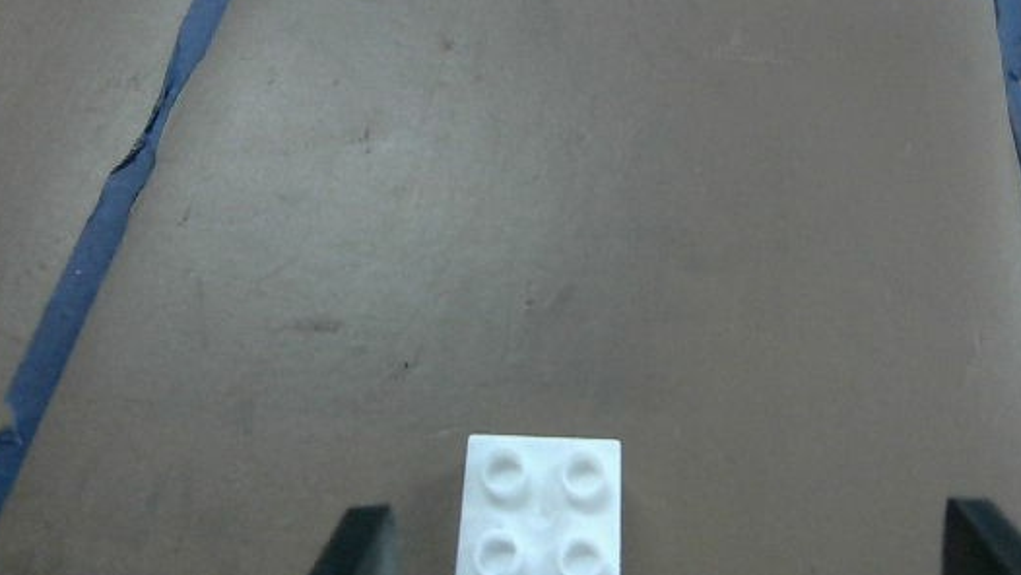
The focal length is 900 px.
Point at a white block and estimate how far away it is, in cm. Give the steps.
Location: (540, 511)
Edge pixels: (460, 523), (620, 528)
Apparent span = √((620 − 460)² + (528 − 523)²) = 160 px
True span ≈ 3.1 cm
Depth = focal length × true span ÷ apparent span = 900 × 3.1 ÷ 160 = 17.4 cm
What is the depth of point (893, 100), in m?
0.26
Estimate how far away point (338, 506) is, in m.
0.19
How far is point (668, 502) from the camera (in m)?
0.20
